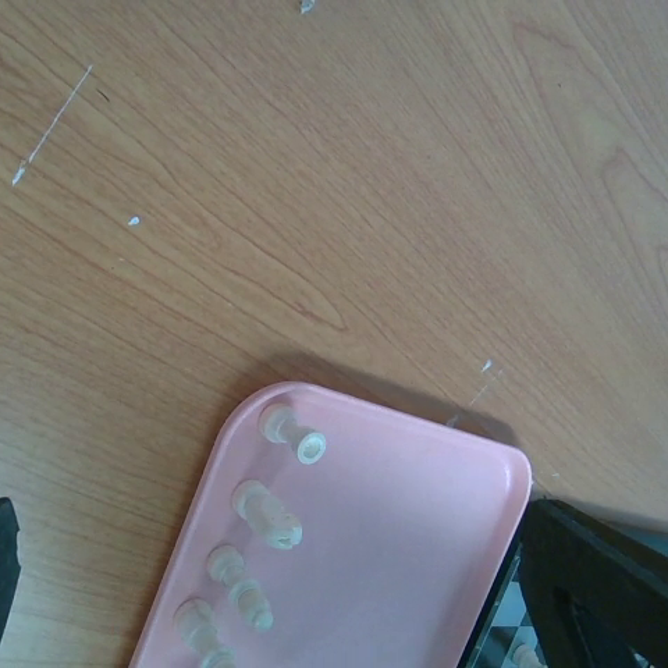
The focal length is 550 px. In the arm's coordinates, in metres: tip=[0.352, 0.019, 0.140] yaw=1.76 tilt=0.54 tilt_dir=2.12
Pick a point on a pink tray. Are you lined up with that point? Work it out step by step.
Pink tray: at (411, 507)
Spot straight below the gripper: (104, 356)
Error right in the image: about 0.158 m
Error up in the image: about -0.110 m
Image right, in the arm's axes = (cos(yaw), sin(yaw)) = (cos(1.76), sin(1.76)) = (-0.188, 0.982)
Image up, in the arm's axes = (-sin(yaw), cos(yaw)) = (-0.982, -0.188)
Move = error right * image right + error up * image up = 0.158 * (-0.188, 0.982) + (-0.110) * (-0.982, -0.188) = (0.078, 0.176) m
Target = tip + move = (0.352, 0.019) + (0.078, 0.176) = (0.430, 0.195) m
Length of the move = sqrt(0.078^2 + 0.176^2) = 0.193 m
Lined up (within 0.02 m)? 0.193 >= 0.02, so no
